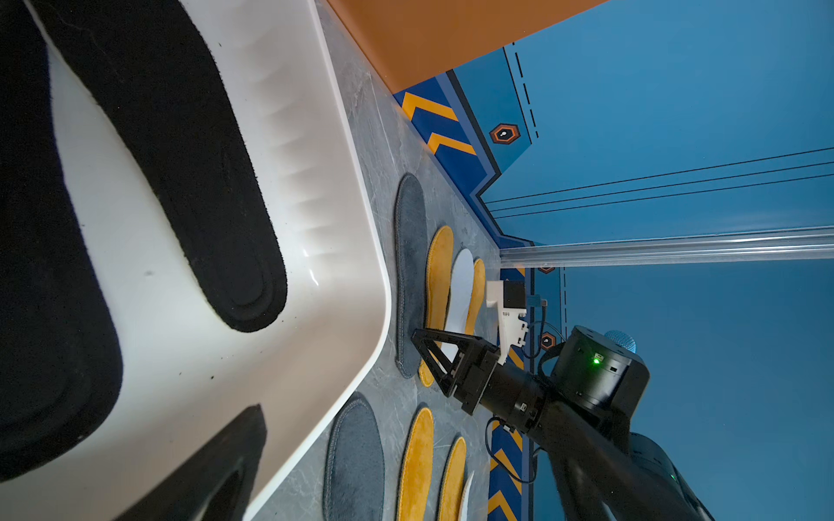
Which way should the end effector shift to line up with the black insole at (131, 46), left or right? Left.
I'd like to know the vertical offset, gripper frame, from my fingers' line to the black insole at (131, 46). Up by 112 mm.
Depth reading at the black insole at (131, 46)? 158 mm.
